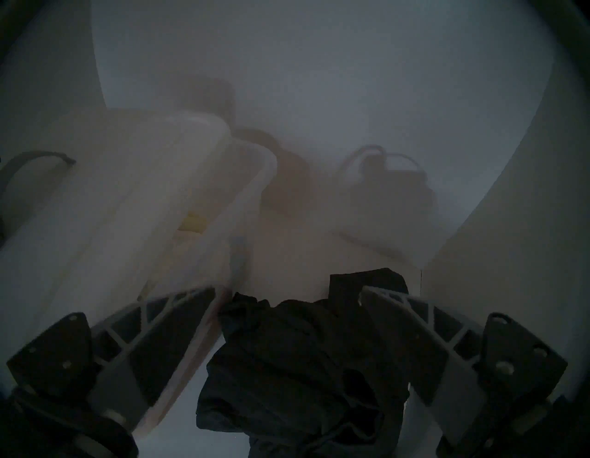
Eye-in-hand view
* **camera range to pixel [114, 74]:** 18.7 inches
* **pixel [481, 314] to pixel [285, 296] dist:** 11.7 inches
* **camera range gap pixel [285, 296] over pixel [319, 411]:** 7.9 inches
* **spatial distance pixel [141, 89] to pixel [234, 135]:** 11.0 inches
